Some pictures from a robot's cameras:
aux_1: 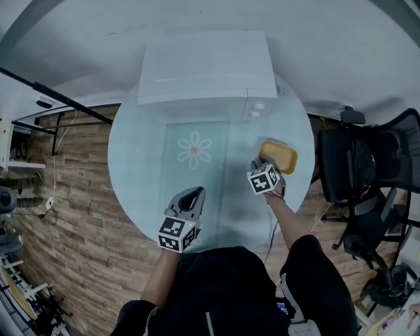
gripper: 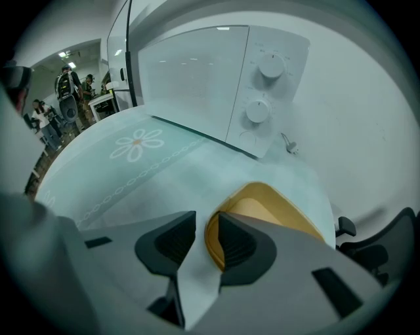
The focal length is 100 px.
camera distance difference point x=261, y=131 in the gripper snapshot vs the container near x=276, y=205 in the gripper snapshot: 40 millimeters
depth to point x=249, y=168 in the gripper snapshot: 207 millimeters
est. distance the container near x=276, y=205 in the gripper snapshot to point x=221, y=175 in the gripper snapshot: 107 millimeters
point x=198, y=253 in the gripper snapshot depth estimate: 99 millimeters
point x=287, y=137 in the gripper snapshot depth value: 413 millimeters
